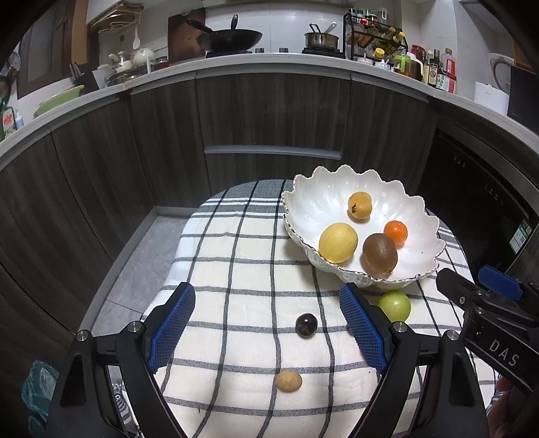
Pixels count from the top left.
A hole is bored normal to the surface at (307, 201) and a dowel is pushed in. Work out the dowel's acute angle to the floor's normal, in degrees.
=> 51
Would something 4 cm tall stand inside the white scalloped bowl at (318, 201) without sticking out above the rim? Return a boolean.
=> true
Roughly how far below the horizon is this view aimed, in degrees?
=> 39
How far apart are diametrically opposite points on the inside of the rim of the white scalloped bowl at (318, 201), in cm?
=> 27
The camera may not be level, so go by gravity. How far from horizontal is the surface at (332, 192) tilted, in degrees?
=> 45
